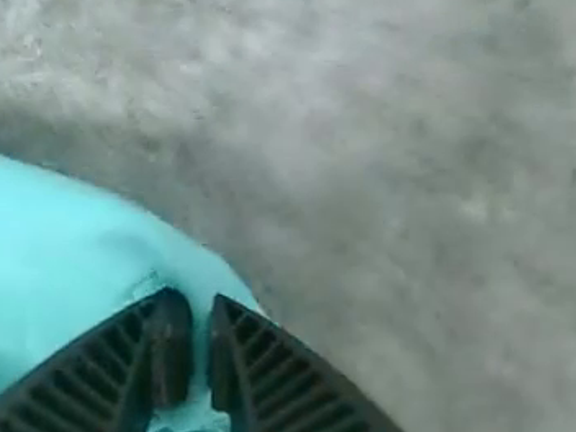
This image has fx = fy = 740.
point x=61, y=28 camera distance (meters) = 0.15
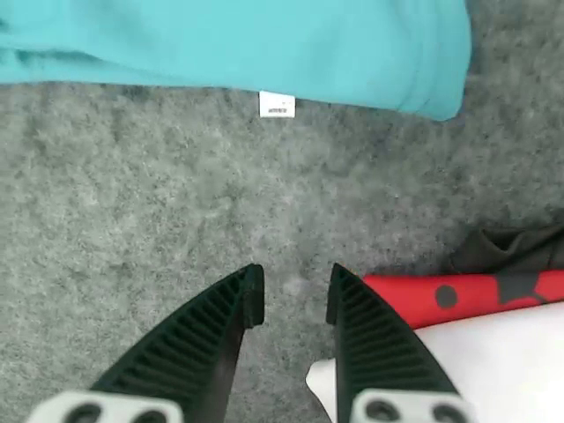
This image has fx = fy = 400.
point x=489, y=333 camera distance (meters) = 0.16
